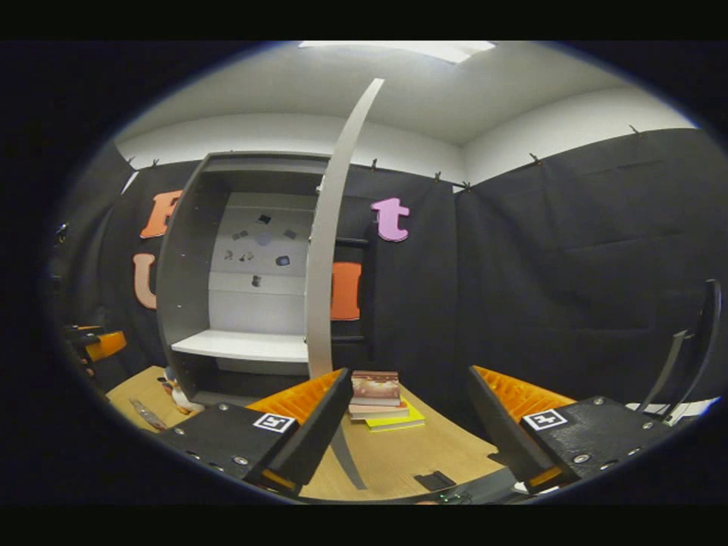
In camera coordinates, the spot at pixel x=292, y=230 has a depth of 35 inches.
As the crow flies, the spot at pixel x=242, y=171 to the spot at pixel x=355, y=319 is 31 inches.
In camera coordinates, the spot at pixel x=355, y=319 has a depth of 40 inches.
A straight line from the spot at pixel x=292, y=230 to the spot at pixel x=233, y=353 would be 22 inches long.
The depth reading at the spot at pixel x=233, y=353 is 20 inches.
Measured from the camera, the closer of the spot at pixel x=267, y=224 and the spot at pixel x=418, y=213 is the spot at pixel x=267, y=224.
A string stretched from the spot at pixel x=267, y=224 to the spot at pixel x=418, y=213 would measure 31 inches.
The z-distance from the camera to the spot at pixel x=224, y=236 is 32 inches.
